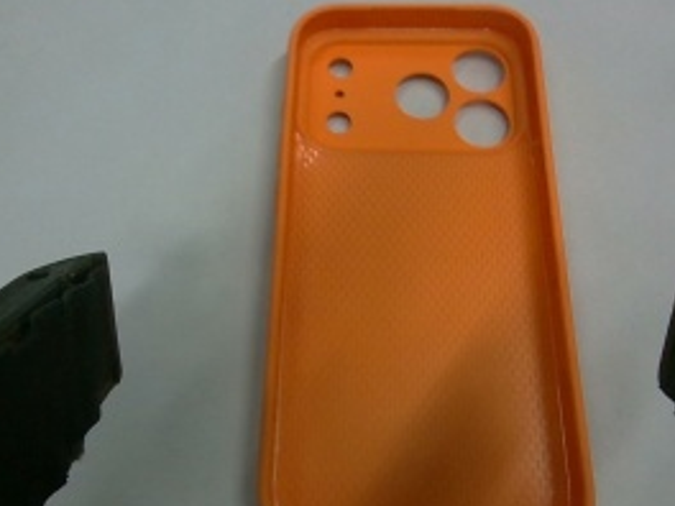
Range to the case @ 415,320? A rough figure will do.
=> Depth: 15cm.
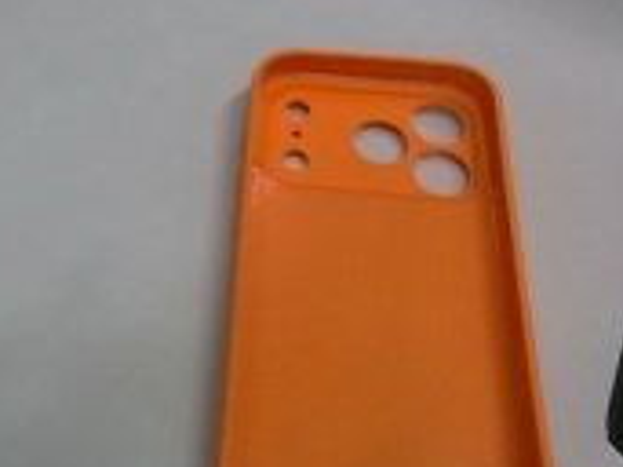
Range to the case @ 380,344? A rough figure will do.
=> Depth: 21cm.
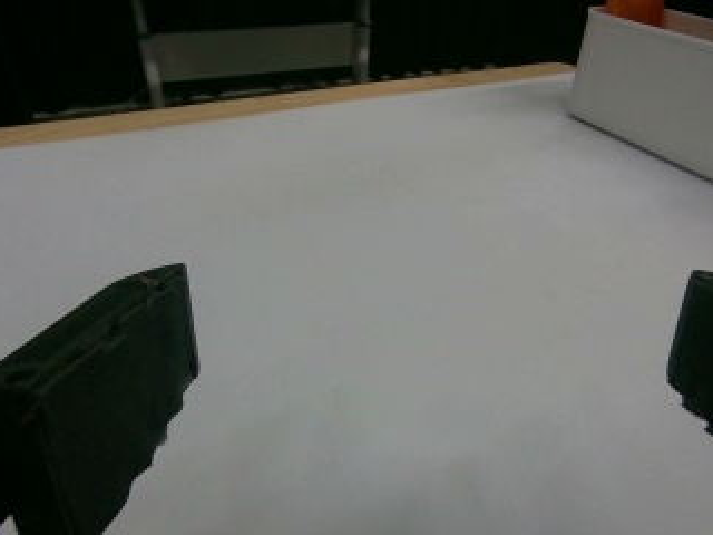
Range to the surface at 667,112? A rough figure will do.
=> Depth: 38cm.
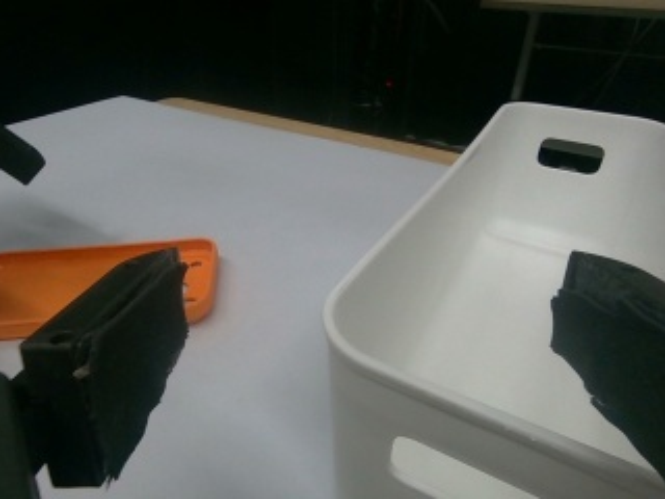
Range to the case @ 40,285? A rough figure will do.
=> Depth: 28cm.
